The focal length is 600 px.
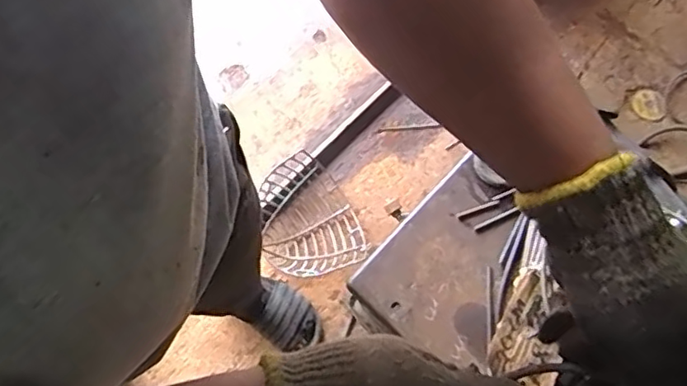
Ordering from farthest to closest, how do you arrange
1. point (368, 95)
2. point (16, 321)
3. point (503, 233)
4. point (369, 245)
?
point (368, 95) > point (369, 245) > point (503, 233) > point (16, 321)

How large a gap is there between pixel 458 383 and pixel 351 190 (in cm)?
99.6

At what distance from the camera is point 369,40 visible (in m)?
0.33

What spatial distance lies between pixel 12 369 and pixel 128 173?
93 millimetres

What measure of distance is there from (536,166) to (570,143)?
0.02 metres

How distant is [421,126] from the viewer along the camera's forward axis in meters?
1.29

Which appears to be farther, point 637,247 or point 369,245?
point 369,245

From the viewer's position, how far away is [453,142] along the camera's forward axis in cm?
126.9

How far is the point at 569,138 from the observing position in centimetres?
29.2

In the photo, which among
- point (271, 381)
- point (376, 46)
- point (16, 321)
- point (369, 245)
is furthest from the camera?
point (369, 245)

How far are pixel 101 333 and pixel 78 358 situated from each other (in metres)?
0.01

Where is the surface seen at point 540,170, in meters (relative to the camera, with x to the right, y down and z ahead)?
(0.100, -0.012, 0.306)

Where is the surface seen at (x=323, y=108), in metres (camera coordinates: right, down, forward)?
(-0.044, -0.189, 1.339)

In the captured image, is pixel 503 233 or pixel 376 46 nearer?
pixel 376 46

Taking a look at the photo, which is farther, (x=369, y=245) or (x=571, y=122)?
(x=369, y=245)

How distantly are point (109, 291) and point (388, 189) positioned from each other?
1037 millimetres

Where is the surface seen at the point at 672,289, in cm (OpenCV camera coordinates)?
(15.3, 4.5, 28.2)

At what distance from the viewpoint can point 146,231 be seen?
26.6 cm

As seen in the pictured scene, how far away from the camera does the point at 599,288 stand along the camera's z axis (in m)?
0.29

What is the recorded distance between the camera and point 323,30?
138.6 centimetres

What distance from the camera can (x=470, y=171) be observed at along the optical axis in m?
0.72

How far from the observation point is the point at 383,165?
129.0cm

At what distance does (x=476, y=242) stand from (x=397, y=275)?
102mm
